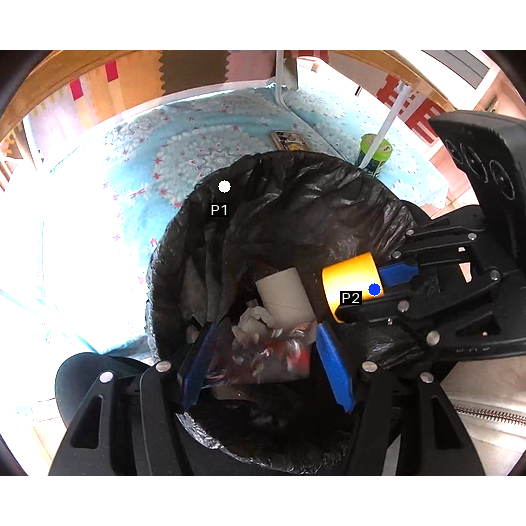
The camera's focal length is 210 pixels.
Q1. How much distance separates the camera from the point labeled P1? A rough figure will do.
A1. 12 centimetres.

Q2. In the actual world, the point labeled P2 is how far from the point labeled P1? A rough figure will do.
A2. 12 centimetres.

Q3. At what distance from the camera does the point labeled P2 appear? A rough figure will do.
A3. 12 centimetres.

